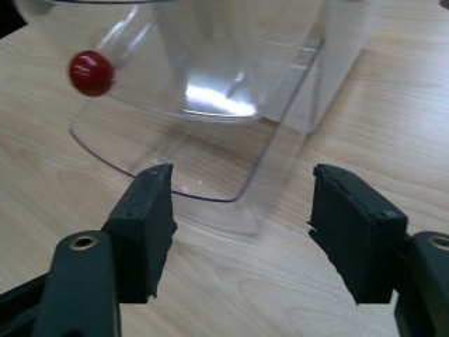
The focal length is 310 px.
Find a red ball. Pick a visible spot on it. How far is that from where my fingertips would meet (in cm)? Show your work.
Where the fingertips would meet: pixel (242, 186), depth ≈ 11.2 cm
Red ball: pixel (89, 69), depth ≈ 11.0 cm
Forward = object depth − fingertip depth = 11.0 − 11.2 = -0.2 cm
Right of the fingertips ≈ -5.5 cm
Down from the fingertips ≈ -4.2 cm
Straight-line distance = √(forward² + right² + down²) = √((-0.2)² + (-5.5)² + (-4.2)²) = 6.9 cm
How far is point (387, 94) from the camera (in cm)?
25.0
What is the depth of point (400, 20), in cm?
32.0
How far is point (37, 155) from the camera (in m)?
0.267
